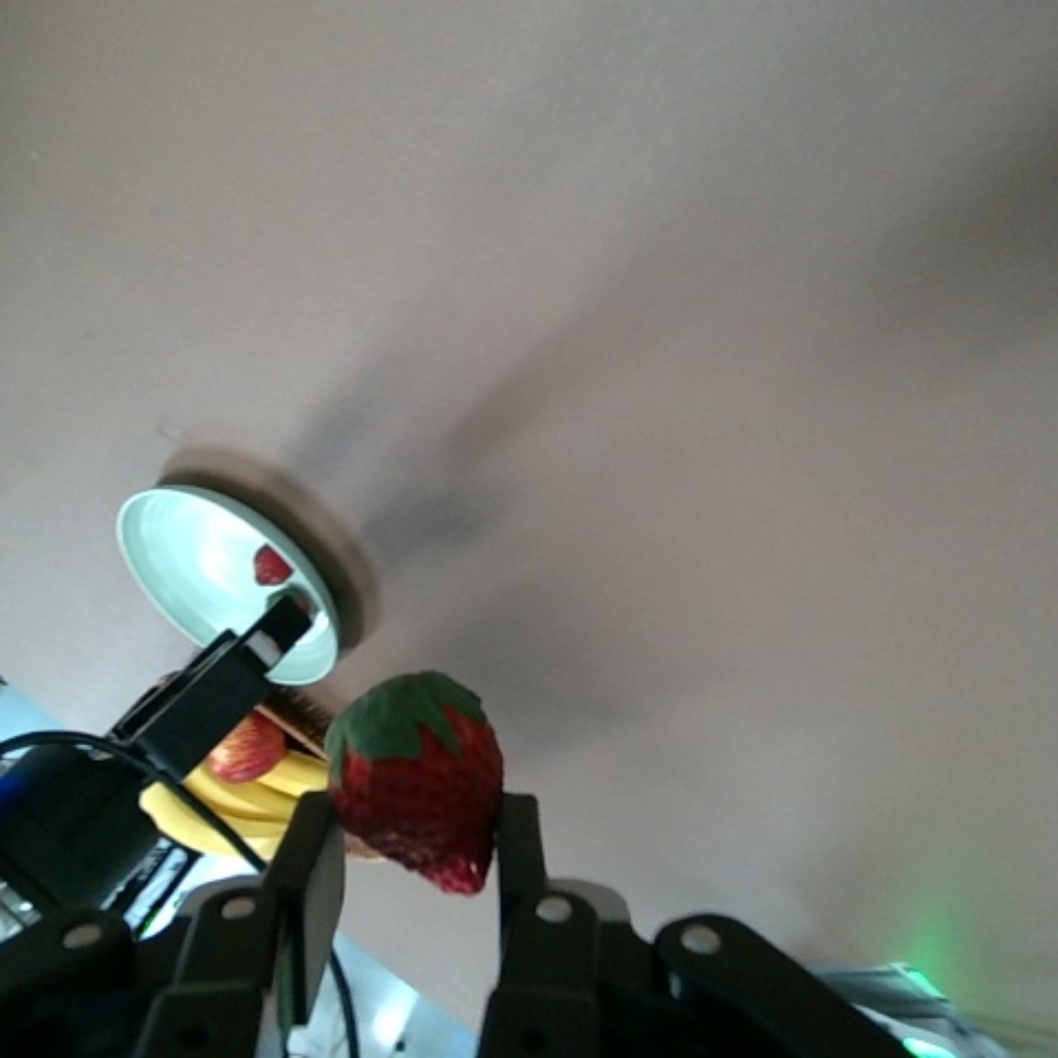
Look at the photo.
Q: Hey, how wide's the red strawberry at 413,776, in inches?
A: Roughly 1.2 in.
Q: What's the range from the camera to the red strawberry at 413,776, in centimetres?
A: 14.0 cm, roughly.
